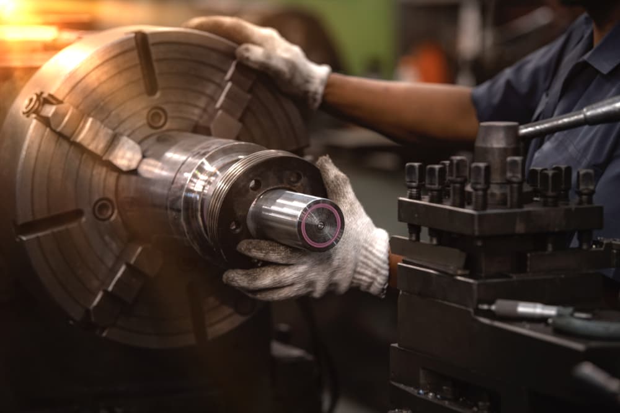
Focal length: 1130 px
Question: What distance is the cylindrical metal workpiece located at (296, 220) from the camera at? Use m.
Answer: I'd say 1.150 meters.

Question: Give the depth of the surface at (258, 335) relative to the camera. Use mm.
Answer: Its depth is about 1481 millimeters.

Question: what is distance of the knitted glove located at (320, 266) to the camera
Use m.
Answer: The camera is 1.284 meters from the knitted glove located at (320, 266).

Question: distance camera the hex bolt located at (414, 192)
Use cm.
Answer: It's roughly 115.5 centimeters from the lens.

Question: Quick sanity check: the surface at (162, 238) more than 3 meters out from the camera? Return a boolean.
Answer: false

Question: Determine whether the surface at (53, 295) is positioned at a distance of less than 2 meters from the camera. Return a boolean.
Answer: true

